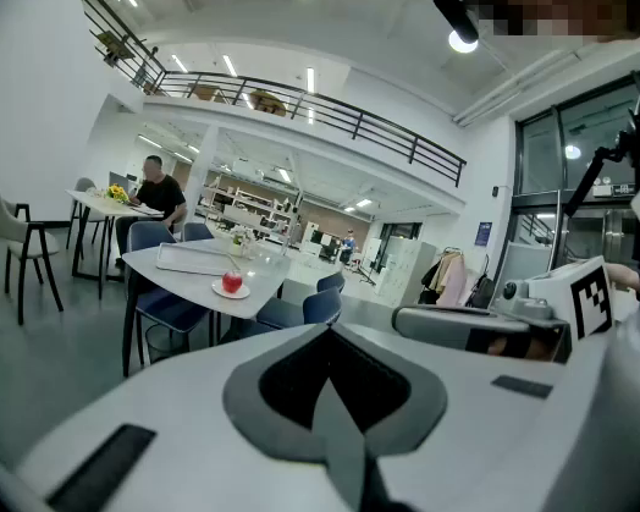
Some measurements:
Camera distance of the spot at (430, 241)? Give it in centimeters.
423 cm
What is the distance between the camera and the spot at (202, 235)? Give it in centimeters.
135 cm
Which object lies further away from the lens, the spot at (476, 288) or the spot at (187, 170)?
the spot at (187, 170)
Which is closer: the spot at (380, 281), the spot at (293, 95)?
the spot at (293, 95)
For this image, is the spot at (402, 152) less than 800 cm away from the camera? (Y/N)
Y
